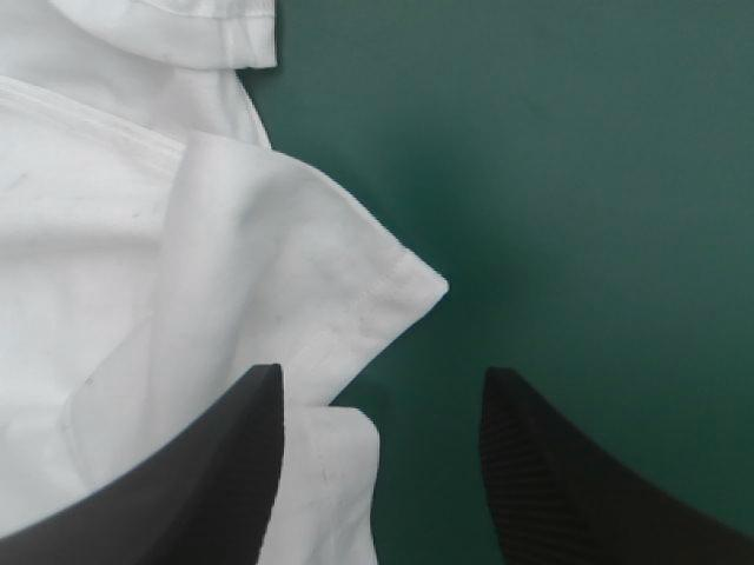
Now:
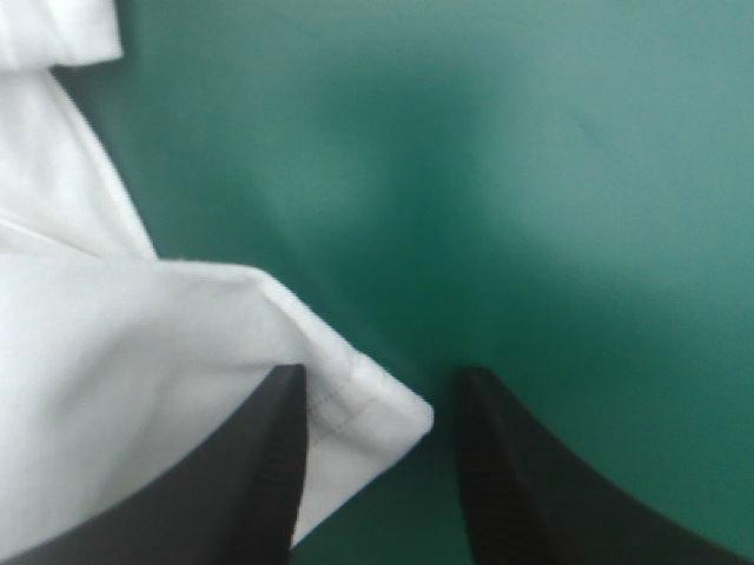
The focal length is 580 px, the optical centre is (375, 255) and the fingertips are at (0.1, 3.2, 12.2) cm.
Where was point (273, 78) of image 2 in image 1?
[358, 81]
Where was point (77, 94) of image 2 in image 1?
[248, 87]
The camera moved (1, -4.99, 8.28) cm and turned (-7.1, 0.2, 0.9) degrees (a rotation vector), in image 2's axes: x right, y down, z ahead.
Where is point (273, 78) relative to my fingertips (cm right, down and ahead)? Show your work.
Same point in image 1: (358, 81)
Lens distortion: small
Without the rotation = (358, 81) rotated by (7.1, -0.2, -0.9) degrees = (352, 0)
Shift in x = 352 - 273 = 79 px
Pixels from centre = 352 - 375 = -23 px
Depth = (focal length * move right - pixels from centre * move ahead) / shift = (580 * 1 - (-23) * 8.28) / 79 = (580 - (-190.44)) / 79 = 770.44 / 79 = 9.8 cm
Right of the camera = (x - centre x) * depth / focal length = (273 - 375) * 9.8 / 580 = -1.7 cm
Down from the camera = (y - centre y) * depth / focal length = (78 - 255) * 9.8 / 580 = -3.0 cm
Offset = (right, down, depth) - fingertips = (-1.7, -3.0, 9.8) - (0.1, 3.2, 12.2) = (-1.8, -6.2, -2.4) cm
Between the fingers? no
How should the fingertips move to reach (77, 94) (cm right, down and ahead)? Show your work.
Same point in image 1: (248, 87)
Lens distortion: small
Without the rotation = (248, 87) rotated by (7.1, -0.2, -0.9) degrees = (237, 8)
Shift in x = 237 - 77 = 160 px
Pixels from centre = 237 - 375 = -138 px
Depth = (focal length * move right - pixels from centre * move ahead) / shift = (580 * 1 - (-138) * 8.28) / 160 = (580 - (-1142.64)) / 160 = 1722.64 / 160 = 10.8 cm
Right of the camera = (x - centre x) * depth / focal length = (77 - 375) * 10.8 / 580 = -5.5 cm
Down from the camera = (y - centre y) * depth / focal length = (94 - 255) * 10.8 / 580 = -3.0 cm
Offset = (right, down, depth) - fingertips = (-5.5, -3.0, 10.8) - (0.1, 3.2, 12.2) = (-5.6, -6.2, -1.4) cm
Between the fingers? no
